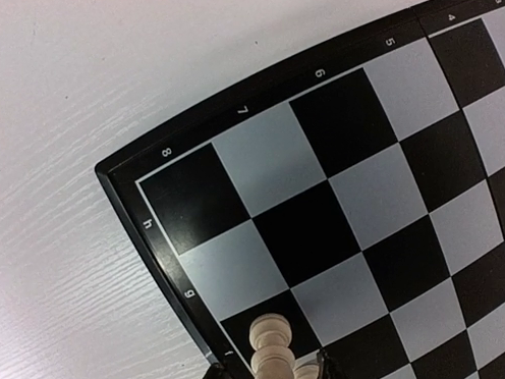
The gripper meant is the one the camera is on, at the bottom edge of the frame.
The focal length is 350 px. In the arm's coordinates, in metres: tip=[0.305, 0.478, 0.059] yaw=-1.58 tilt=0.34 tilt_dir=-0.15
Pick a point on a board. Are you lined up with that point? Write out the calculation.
Board: pixel (382, 193)
Where the gripper would land: (270, 356)
Error right in the image: about 0.045 m
Error up in the image: about 0.048 m
Image right, in the arm's axes = (cos(yaw), sin(yaw)) = (cos(-1.58), sin(-1.58)) = (-0.009, -1.000)
Image up, in the arm's axes = (-sin(yaw), cos(yaw)) = (1.000, -0.009)
Move = error right * image right + error up * image up = 0.045 * (-0.009, -1.000) + 0.048 * (1.000, -0.009) = (0.048, -0.045) m
Target = tip + move = (0.305, 0.478) + (0.048, -0.045) = (0.353, 0.433) m
Distance to move = sqrt(0.048^2 + (-0.045)^2) = 0.066 m
Lined up (within 0.02 m)? 0.066 >= 0.02, so no
